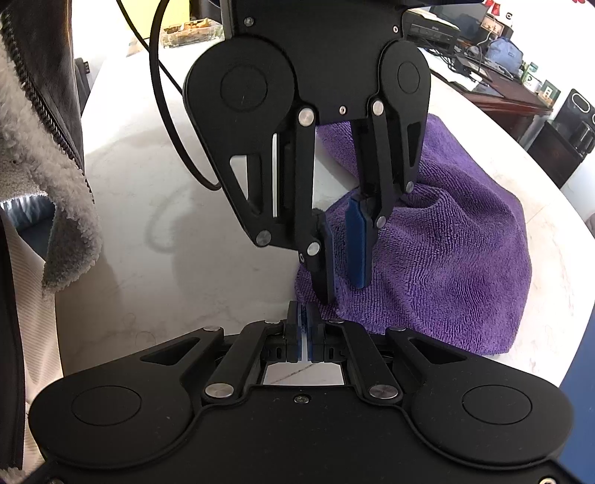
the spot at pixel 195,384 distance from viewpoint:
6 centimetres
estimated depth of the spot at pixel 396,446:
4 centimetres
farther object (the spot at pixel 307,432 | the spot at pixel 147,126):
the spot at pixel 147,126
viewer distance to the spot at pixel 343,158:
24 centimetres
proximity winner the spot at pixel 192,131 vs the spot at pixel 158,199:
the spot at pixel 158,199
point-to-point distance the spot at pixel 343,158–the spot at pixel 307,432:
23 centimetres
